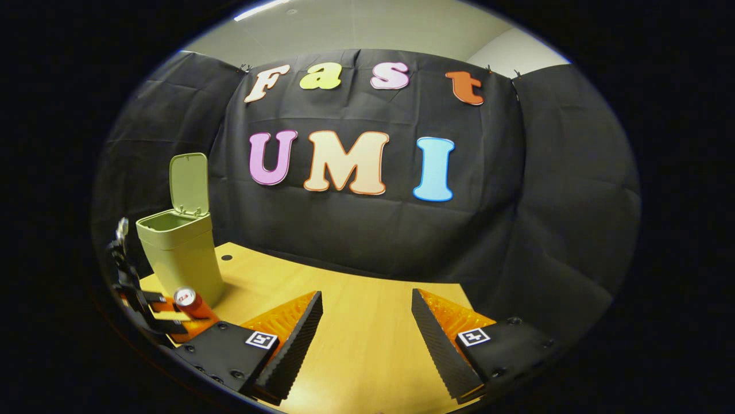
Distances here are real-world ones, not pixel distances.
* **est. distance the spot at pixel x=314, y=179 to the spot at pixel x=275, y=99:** 24.4 in
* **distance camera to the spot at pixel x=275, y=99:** 29.0 in
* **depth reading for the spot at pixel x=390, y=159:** 28.6 in
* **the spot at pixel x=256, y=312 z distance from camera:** 16.5 in
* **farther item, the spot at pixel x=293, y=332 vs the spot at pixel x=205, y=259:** the spot at pixel x=205, y=259
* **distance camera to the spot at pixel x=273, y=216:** 34.1 in
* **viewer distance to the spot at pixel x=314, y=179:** 31.3 in
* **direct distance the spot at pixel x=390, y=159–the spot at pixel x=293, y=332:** 29.9 in
